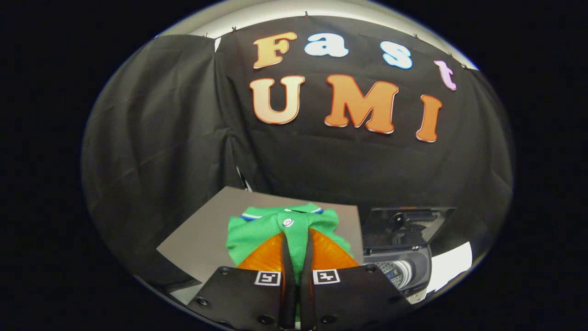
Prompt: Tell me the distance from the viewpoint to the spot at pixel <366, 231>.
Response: Somewhere near 0.413 m.

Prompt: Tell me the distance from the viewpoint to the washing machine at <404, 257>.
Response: Somewhere near 0.387 m.

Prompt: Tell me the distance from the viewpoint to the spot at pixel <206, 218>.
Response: Somewhere near 0.299 m.

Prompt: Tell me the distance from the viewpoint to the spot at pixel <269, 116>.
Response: Somewhere near 0.854 m.

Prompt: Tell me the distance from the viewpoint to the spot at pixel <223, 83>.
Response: Somewhere near 0.765 m.

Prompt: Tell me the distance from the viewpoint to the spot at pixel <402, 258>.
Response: Somewhere near 0.389 m.

